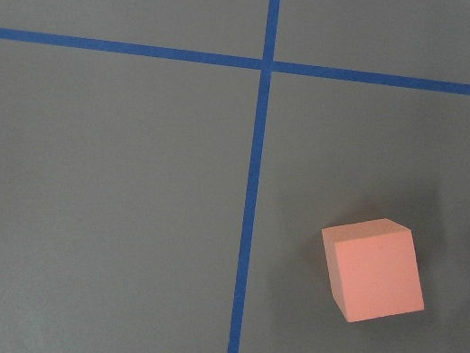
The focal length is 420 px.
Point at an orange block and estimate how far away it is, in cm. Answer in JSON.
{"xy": [372, 268], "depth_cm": 31.7}
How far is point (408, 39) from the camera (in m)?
0.38
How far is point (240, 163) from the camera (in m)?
0.38
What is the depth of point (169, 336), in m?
0.38
